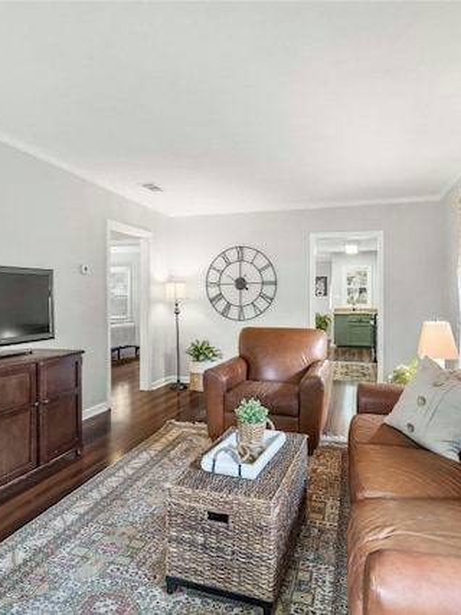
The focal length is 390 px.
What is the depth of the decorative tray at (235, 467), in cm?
173.3
